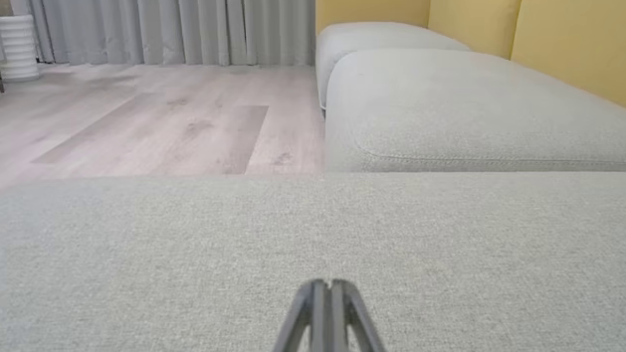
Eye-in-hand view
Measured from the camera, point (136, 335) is 24 centimetres away.
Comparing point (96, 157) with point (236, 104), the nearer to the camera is point (96, 157).
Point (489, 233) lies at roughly 33 centimetres from the camera.
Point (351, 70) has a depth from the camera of 131 centimetres.
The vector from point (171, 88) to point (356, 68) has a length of 185 centimetres.
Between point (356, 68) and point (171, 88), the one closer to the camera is point (356, 68).
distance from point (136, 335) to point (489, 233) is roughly 23 centimetres
